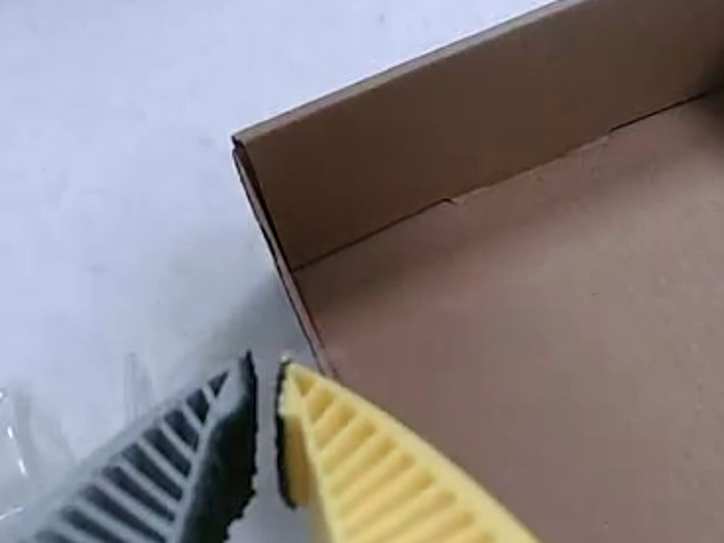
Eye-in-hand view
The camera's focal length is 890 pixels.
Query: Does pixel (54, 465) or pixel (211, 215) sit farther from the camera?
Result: pixel (211, 215)
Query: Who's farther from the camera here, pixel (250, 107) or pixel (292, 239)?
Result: pixel (250, 107)
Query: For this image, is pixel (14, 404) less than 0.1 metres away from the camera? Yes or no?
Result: no
